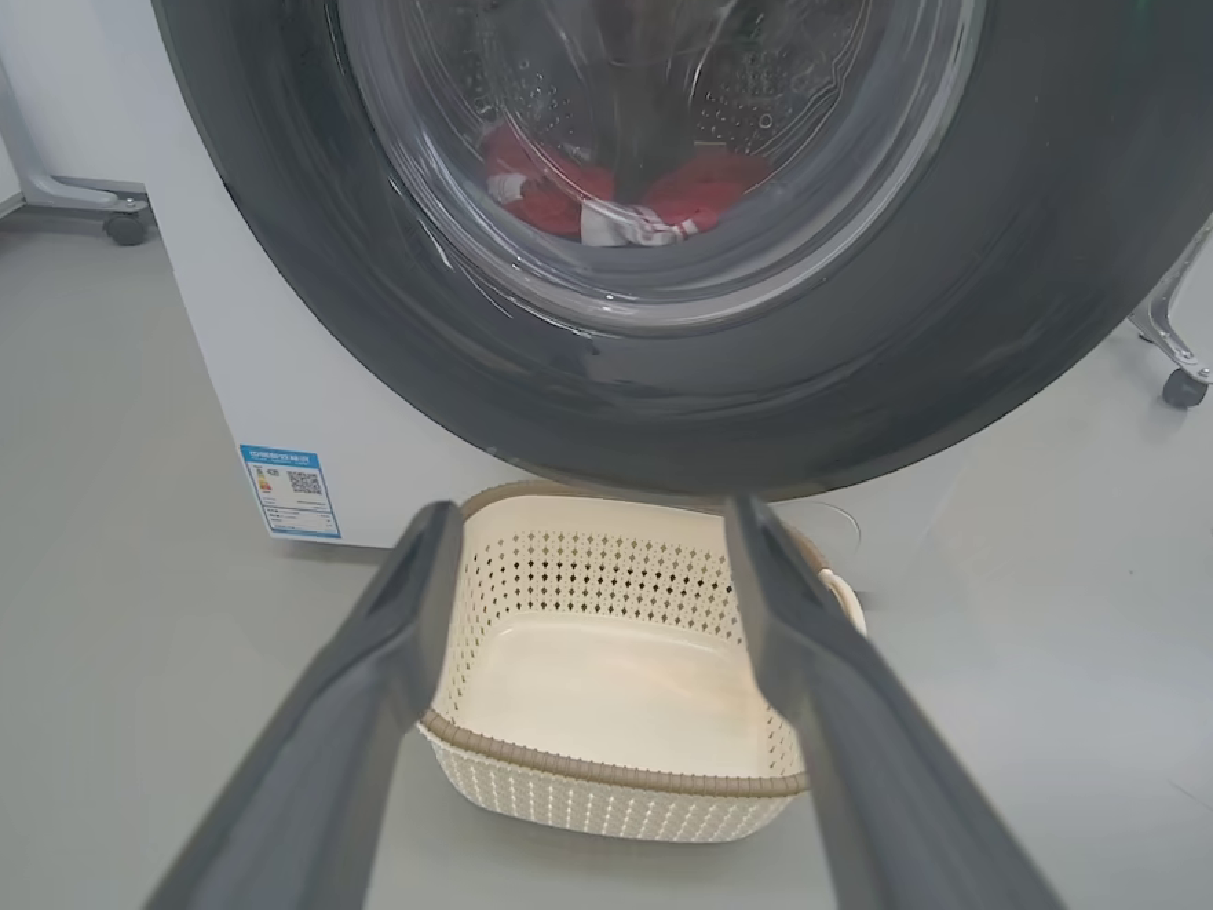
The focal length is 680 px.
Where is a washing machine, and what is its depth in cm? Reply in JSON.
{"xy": [664, 205], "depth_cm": 44.8}
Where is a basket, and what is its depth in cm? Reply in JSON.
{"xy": [602, 728], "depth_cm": 51.7}
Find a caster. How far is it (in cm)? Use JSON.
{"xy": [1183, 391], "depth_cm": 94.0}
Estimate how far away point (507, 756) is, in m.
0.353
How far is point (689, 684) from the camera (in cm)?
55.2
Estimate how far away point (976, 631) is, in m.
0.621
